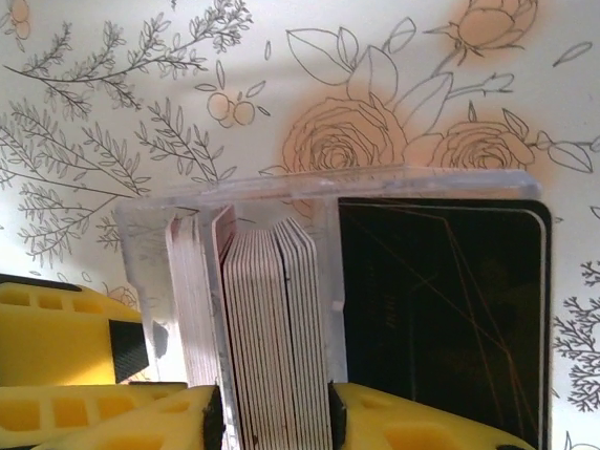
Operator question: how far should I jog the arm left/right and up/down to center on the black card (cm)? Right: 3.4 cm and up: 3.2 cm.
